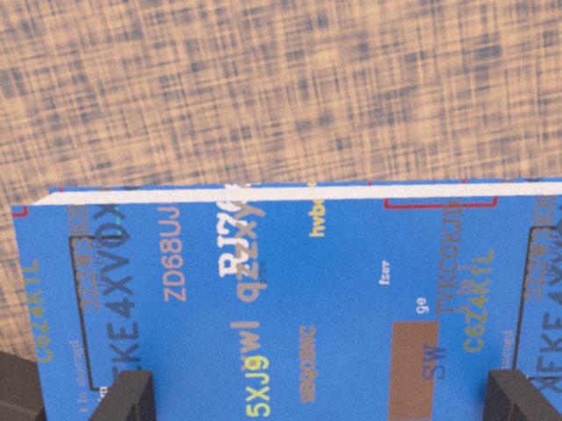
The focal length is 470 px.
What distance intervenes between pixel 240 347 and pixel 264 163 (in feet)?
0.20

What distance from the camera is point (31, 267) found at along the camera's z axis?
0.14 m

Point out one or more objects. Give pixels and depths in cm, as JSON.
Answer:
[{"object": "book", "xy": [296, 296], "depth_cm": 14.2}]

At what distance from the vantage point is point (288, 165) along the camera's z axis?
15.6 centimetres

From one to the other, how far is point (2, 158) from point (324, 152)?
0.346 ft

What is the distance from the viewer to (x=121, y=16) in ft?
0.47

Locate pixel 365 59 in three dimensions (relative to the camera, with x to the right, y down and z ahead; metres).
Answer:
(0.027, -0.047, 0.148)

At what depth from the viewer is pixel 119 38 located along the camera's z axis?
145 millimetres

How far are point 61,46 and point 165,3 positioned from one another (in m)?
0.04

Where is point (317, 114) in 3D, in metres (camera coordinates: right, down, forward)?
(0.012, -0.031, 0.152)

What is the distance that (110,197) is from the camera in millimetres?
148

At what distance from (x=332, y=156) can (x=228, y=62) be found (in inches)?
1.75

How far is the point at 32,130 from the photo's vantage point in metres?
0.15

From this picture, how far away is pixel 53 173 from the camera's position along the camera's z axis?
0.16 metres

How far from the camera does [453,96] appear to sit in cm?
15.1
